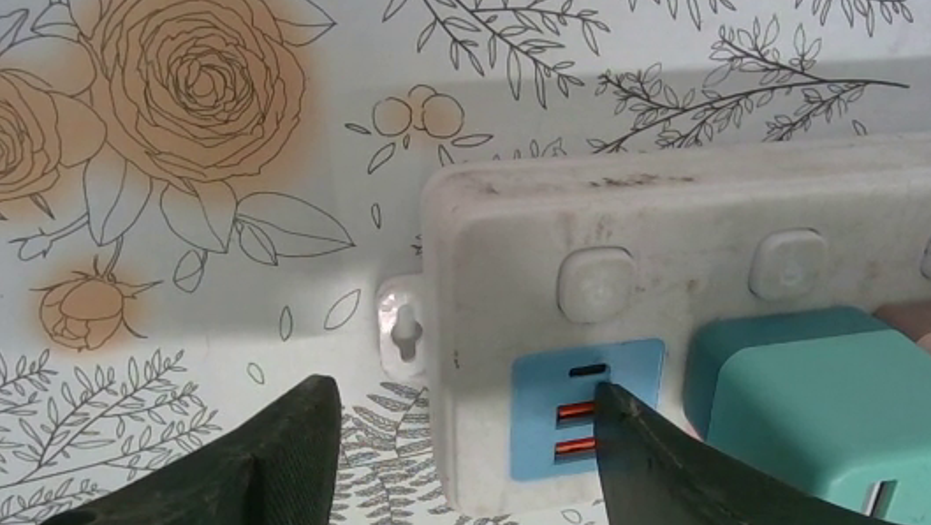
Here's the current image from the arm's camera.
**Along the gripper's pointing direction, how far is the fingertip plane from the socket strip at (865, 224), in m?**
0.024 m

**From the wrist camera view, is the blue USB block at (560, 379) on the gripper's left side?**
nope

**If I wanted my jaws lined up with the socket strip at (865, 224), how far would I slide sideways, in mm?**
right 83 mm

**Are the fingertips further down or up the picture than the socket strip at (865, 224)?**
down

